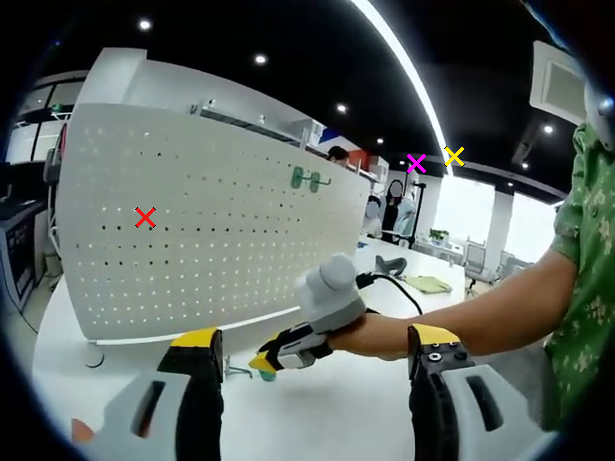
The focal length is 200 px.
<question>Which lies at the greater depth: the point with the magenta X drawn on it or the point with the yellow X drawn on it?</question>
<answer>point with the magenta X drawn on it</answer>
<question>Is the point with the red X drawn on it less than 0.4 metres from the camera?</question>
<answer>Yes.</answer>
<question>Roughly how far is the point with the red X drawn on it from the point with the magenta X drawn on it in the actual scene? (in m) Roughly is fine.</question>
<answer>6.2</answer>
